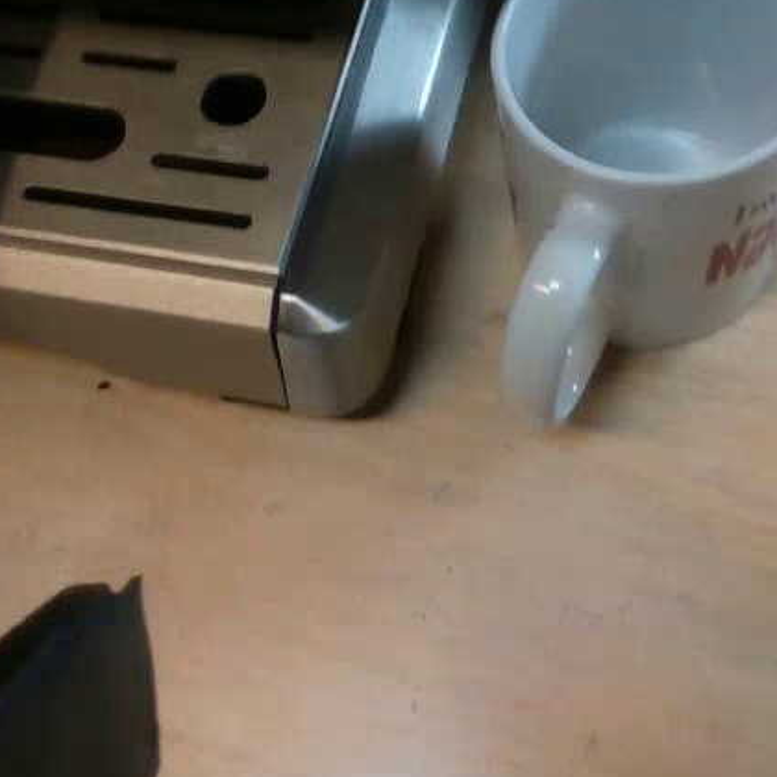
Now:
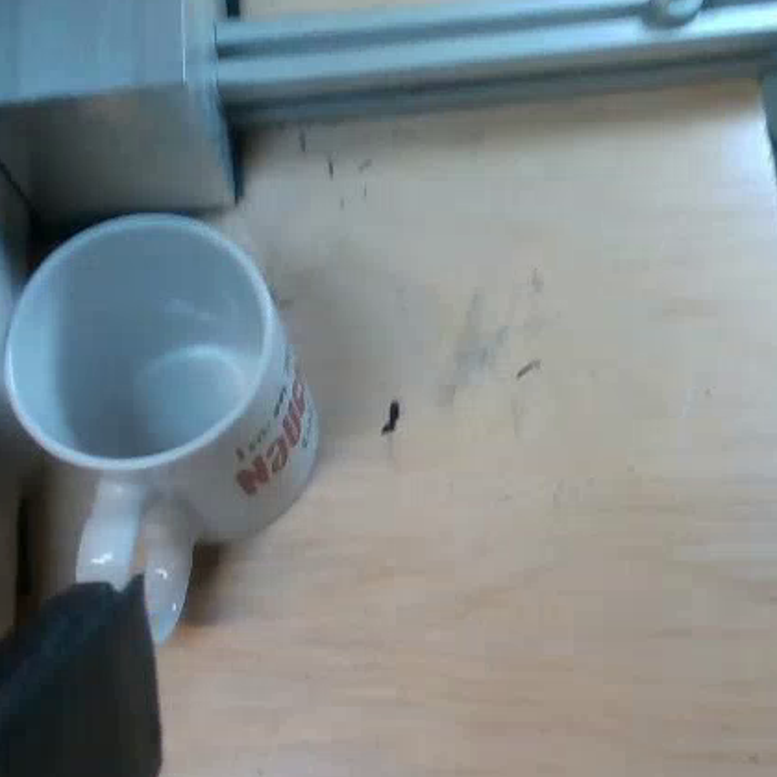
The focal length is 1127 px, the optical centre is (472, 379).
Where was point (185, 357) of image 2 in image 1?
[651, 135]
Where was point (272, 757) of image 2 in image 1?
[639, 600]
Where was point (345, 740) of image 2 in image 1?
[731, 609]
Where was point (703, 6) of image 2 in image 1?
out of view
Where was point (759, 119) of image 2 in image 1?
out of view
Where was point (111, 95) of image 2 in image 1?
out of view
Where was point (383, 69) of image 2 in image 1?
out of view
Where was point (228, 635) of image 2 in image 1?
[616, 450]
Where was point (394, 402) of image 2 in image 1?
out of view
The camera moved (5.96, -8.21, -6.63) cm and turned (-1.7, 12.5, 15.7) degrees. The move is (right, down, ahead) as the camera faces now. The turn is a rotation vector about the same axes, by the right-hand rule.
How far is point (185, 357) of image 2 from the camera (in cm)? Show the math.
Match in image 1: (651, 135)
Lens distortion: small
Without the rotation = (651, 135) rotated by (1.7, -12.5, -15.7) degrees = (330, 95)
Parallax in y = 95 - 357 = -262 px
Pixels from centre = 95 - 379 = -284 px
Depth = (focal length · move down - pixels from centre · move ahead) / parallax = (1127 · (-8.21) - (-284) · (-6.63)) / (-262) = (-9252.67 - 1882.92) / (-262) = -11135.59 / (-262) = 42.5 cm
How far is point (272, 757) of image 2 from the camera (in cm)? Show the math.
Match in image 1: (639, 600)
Lens distortion: small
Without the rotation = (639, 600) rotated by (1.7, -12.5, -15.7) degrees = (443, 544)
Parallax in y = 544 - 757 = -213 px
Pixels from centre = 544 - 379 = 165 px
Depth = (focal length · move down - pixels from centre · move ahead) / parallax = (1127 · (-8.21) - 165 · (-6.63)) / (-213) = (-9252.67 - (-1093.95)) / (-213) = -8158.72 / (-213) = 38.3 cm
